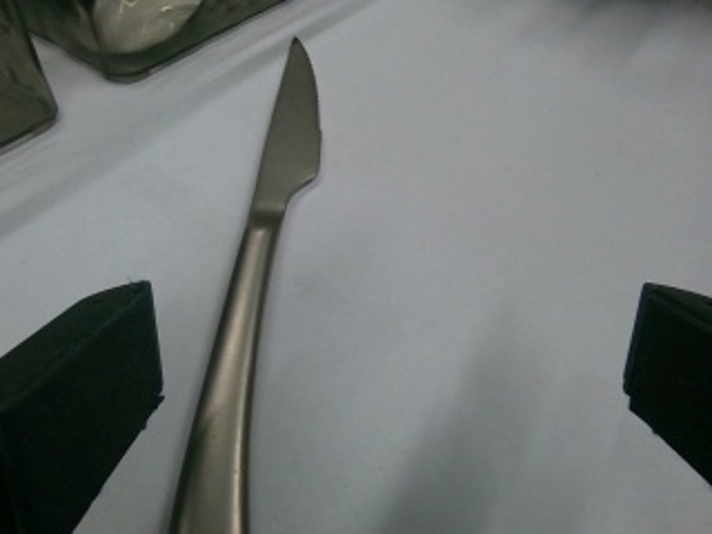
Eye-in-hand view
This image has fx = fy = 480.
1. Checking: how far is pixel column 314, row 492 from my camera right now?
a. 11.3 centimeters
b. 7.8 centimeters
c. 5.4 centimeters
a. 11.3 centimeters
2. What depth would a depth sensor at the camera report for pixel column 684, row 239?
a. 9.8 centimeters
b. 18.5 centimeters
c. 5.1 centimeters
b. 18.5 centimeters
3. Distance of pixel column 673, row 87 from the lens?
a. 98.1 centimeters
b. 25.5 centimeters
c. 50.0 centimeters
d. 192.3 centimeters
b. 25.5 centimeters
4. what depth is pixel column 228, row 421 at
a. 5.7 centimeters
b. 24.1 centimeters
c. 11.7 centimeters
c. 11.7 centimeters
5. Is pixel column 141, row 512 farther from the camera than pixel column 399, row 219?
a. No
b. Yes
a. No
